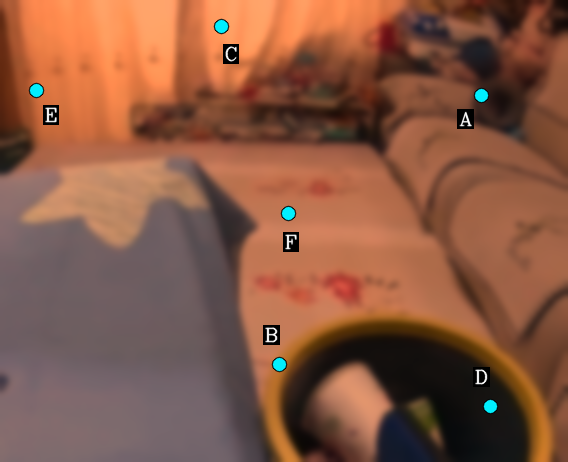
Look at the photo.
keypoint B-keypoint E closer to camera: keypoint B
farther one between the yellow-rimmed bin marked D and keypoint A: keypoint A
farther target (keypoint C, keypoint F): keypoint C
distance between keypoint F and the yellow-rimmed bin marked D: 142 cm
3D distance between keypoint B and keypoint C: 274 cm
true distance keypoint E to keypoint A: 248 cm
